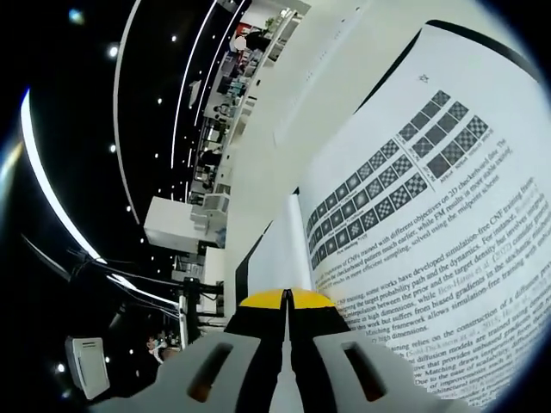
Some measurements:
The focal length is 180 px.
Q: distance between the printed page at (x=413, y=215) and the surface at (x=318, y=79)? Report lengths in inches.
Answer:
About 8.4 inches.
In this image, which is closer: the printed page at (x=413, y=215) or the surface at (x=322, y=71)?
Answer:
The printed page at (x=413, y=215) is nearer.
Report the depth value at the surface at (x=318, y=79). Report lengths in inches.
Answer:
Close to 7.4 inches.
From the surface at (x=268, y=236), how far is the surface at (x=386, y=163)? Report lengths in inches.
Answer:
6.8 inches or so.
